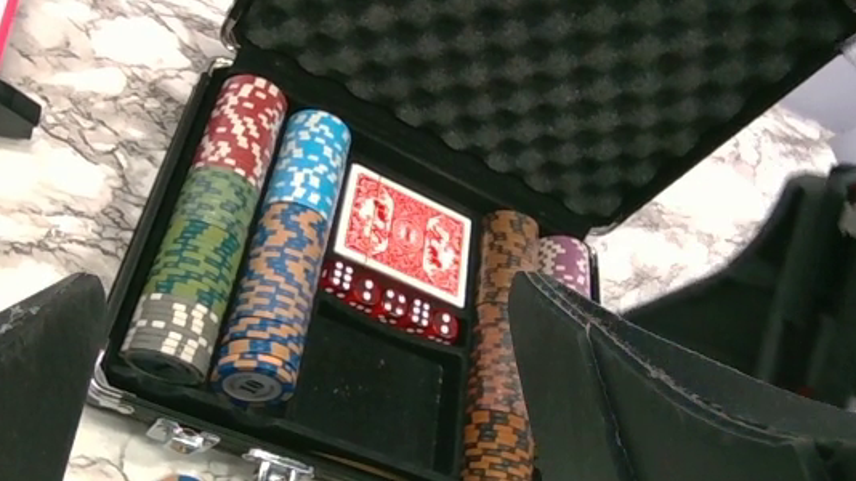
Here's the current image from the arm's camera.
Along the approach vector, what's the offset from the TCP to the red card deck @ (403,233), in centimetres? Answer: Around 17.5 centimetres.
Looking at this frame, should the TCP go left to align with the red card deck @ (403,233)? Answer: No.
